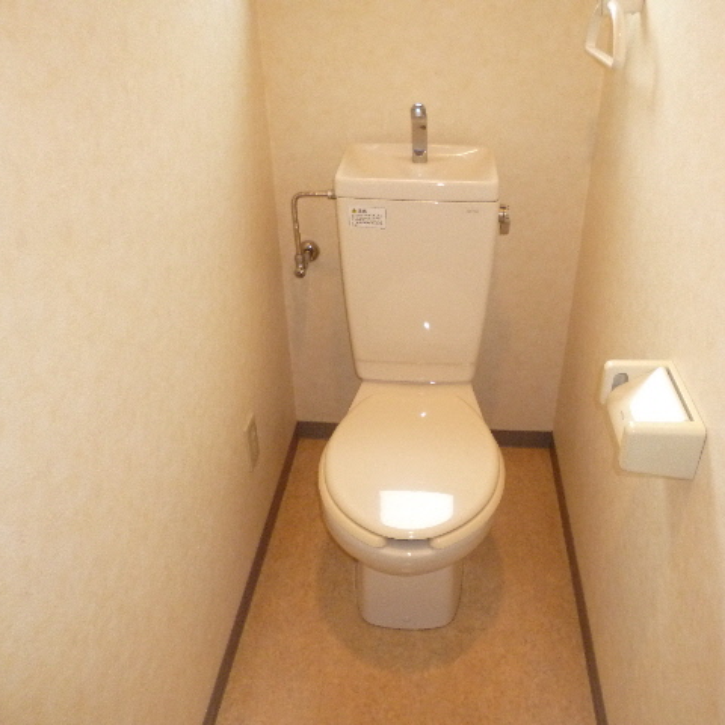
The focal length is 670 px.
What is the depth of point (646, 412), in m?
0.88
